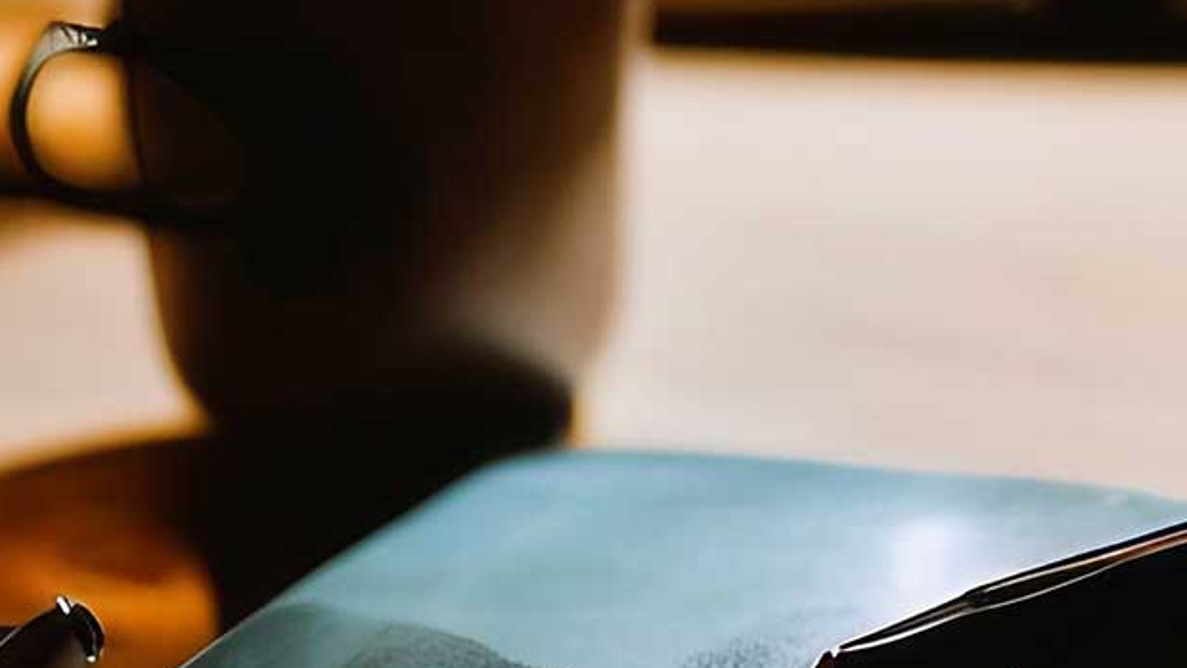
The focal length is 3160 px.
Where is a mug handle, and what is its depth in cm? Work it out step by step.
Pixel: (33, 157)
Endpoints: (33, 39), (146, 222)
Apparent span = √((146 − 33)² + (222 − 39)²) = 215 px
Actual span ≈ 3.5 cm
Distance = focal length × actual span ÷ apparent span = 3160 × 3.5 ÷ 215 = 51.4 cm
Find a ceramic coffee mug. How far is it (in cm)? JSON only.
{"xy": [370, 129], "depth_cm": 50.6}
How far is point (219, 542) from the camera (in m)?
0.516
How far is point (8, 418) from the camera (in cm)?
56.7
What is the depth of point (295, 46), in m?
0.503
